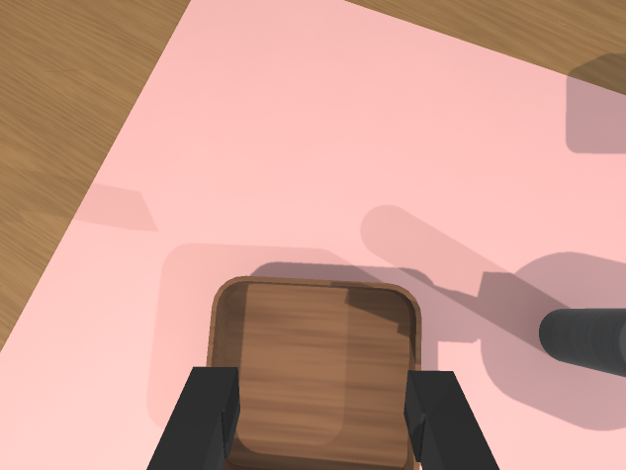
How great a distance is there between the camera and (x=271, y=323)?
0.25 metres

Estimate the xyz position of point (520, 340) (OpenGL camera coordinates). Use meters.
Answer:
(0.116, -0.059, -0.237)

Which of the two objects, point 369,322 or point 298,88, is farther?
point 298,88

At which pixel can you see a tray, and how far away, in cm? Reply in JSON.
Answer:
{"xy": [317, 373], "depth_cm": 24.1}

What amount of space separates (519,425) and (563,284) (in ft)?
0.27

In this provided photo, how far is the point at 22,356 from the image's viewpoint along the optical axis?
0.26 m

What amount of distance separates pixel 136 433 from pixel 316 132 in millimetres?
212

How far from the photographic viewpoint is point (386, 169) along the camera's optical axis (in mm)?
262

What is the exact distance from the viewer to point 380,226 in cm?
25.6

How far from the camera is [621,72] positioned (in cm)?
25.9

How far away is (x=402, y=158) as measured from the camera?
0.26 meters

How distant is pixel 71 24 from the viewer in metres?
0.30

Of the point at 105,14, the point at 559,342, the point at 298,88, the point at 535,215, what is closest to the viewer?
the point at 559,342

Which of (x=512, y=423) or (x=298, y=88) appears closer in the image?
(x=512, y=423)

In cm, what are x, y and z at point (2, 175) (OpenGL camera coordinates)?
(-21.2, 4.0, -28.7)

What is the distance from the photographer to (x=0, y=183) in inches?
11.28

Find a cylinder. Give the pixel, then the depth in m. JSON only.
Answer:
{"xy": [588, 338], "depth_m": 0.186}

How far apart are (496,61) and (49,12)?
315 mm

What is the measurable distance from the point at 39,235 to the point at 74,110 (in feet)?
0.29
